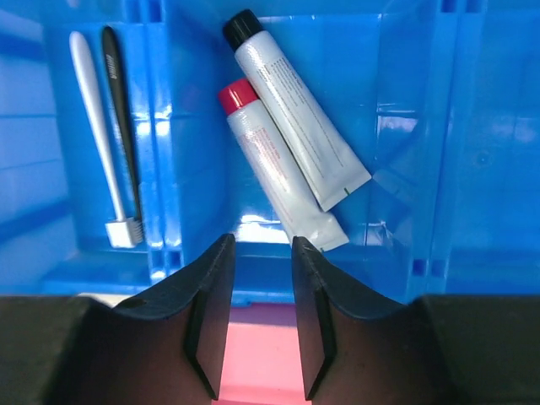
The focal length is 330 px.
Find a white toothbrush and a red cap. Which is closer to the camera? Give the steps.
White toothbrush: at (124, 231), depth ≈ 29.8 cm
Red cap: at (239, 93), depth ≈ 24.7 cm
Compare the depths: 24.7 < 29.8
Closer: red cap
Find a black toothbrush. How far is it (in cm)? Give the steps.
Position in the image: (110, 41)
Edges: (106, 26), (138, 186)
Span in pixels = √((138 - 106)² + (186 - 26)²) = 163 px
Actual span ≈ 13.1 cm
Depth = focal length × actual span / span in pixels = 330 × 13.1 / 163 = 26.5 cm
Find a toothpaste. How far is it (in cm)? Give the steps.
Position in the image: (263, 145)
Edges: (224, 90), (325, 250)
Span in pixels = √((325 - 224)² + (250 - 90)²) = 189 px
Actual span ≈ 15.7 cm
Depth = focal length × actual span / span in pixels = 330 × 15.7 / 189 = 27.4 cm
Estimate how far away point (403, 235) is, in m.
0.200
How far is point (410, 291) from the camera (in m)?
0.190
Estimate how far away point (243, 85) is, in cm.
24.8
